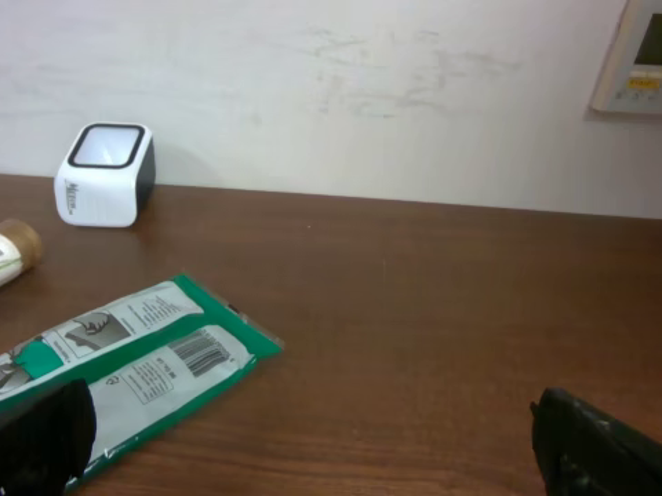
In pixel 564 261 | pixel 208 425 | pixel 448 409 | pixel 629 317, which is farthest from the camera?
pixel 564 261

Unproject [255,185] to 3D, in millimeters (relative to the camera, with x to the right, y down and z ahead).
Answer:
(-106, -88, 624)

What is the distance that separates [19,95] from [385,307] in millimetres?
545

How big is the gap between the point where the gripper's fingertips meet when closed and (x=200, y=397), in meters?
0.22

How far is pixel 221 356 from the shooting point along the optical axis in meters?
0.32

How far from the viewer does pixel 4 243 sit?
375 mm

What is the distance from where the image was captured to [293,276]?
446 mm

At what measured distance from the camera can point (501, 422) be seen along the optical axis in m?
0.31

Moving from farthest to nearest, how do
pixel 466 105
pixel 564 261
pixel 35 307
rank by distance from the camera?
pixel 466 105 > pixel 564 261 > pixel 35 307

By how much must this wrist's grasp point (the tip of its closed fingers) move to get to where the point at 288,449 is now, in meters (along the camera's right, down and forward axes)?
(-0.020, 0.091, 0.181)

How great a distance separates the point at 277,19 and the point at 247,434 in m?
0.45

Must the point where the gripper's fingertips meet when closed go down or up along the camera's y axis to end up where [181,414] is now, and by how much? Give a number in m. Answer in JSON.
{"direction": "down", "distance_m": 0.072}

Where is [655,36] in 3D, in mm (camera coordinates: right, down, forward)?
(363, -238, 521)

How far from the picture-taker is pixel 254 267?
0.45 metres

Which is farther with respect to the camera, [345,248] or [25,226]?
[345,248]

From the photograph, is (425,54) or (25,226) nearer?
(25,226)

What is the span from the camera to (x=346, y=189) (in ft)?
2.06

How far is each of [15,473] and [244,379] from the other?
0.26 meters

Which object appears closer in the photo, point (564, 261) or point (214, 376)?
point (214, 376)

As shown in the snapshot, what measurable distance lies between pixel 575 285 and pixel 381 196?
26.4cm

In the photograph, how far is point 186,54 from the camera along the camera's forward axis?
1.761 feet

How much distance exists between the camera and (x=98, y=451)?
247 mm

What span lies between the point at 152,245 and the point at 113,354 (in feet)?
0.63

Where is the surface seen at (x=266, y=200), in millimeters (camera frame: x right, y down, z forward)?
(-87, -64, 599)

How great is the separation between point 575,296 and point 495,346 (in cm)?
13.8

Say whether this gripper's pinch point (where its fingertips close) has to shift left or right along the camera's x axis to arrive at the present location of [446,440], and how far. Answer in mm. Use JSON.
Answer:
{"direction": "right", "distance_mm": 81}

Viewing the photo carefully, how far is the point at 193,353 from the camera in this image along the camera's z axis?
315 millimetres
